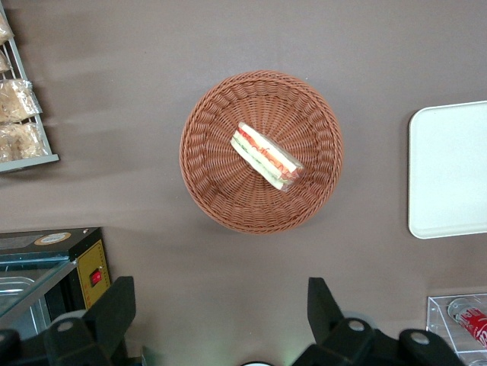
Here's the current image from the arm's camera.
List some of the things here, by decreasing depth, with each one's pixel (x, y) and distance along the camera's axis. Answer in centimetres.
- red soda can: [466, 315]; 63.0 cm
- white tray: [447, 177]; 58.8 cm
- brown wicker basket: [283, 107]; 55.0 cm
- packaged bread: [26, 141]; 54.5 cm
- grey metal rack: [16, 59]; 53.8 cm
- packaged bread: [6, 151]; 53.3 cm
- packaged bread: [18, 103]; 53.1 cm
- wrapped sandwich: [275, 164]; 47.4 cm
- black and yellow machine: [46, 275]; 45.5 cm

